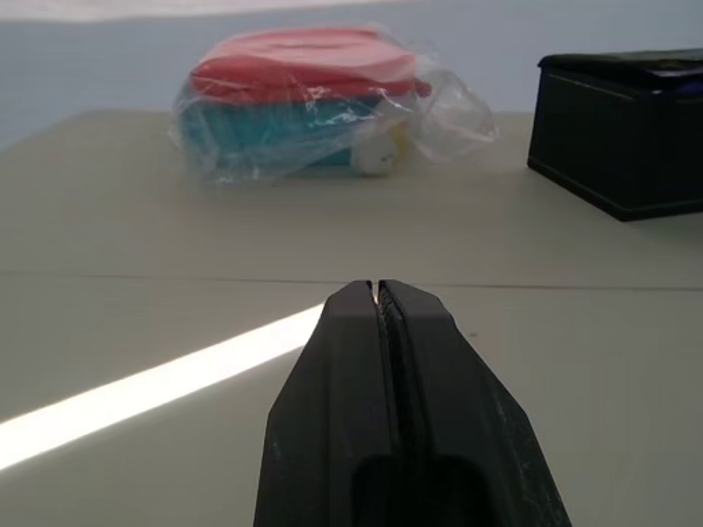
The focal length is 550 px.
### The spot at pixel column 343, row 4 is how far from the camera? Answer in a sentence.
It's roughly 71.1 cm from the lens.

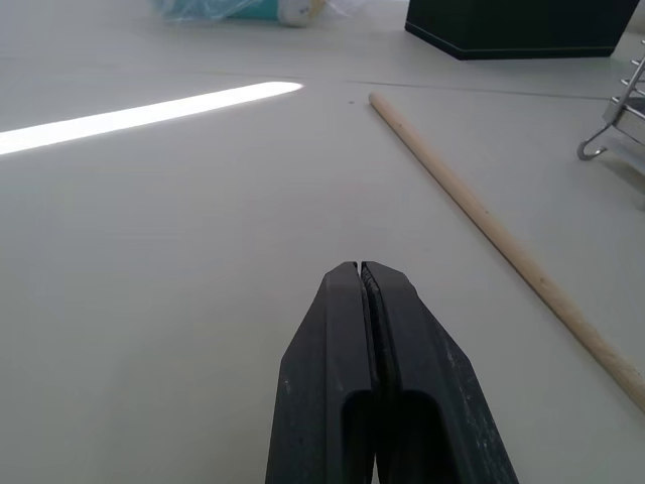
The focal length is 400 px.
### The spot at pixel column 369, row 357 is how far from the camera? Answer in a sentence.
It's roughly 6.4 cm from the lens.

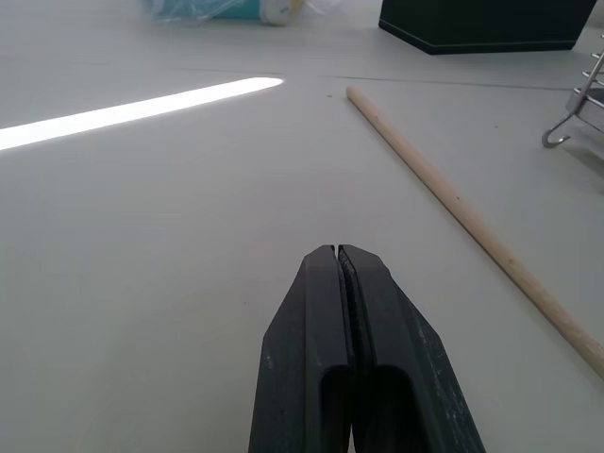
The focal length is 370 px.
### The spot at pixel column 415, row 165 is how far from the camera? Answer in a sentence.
It's roughly 19.6 cm from the lens.

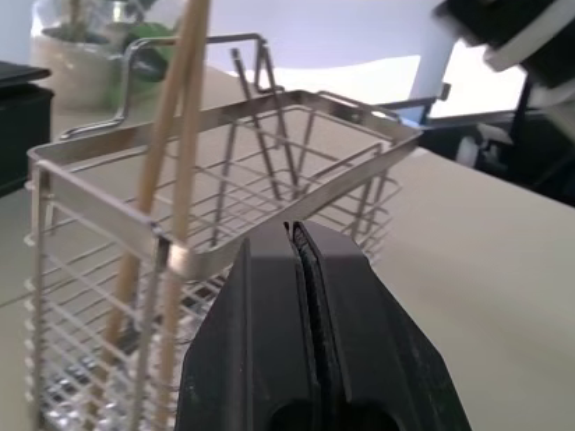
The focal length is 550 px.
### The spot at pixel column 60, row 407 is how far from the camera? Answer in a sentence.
It's roughly 23.1 cm from the lens.

